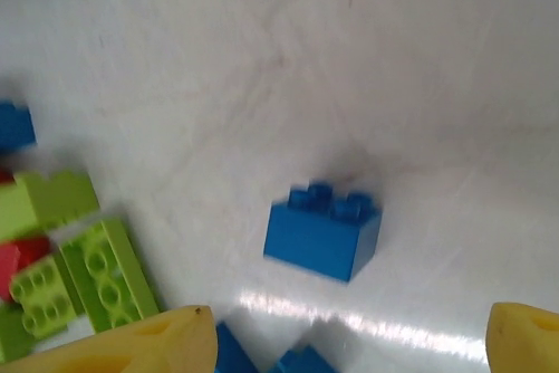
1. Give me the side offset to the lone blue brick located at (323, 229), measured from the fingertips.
The off-center distance of the lone blue brick located at (323, 229) from the gripper centerline is 0.3 in to the left.
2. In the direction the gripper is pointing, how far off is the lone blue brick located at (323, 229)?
Measured along the approach axis, the fingertips are short of the lone blue brick located at (323, 229) by 2.0 in.
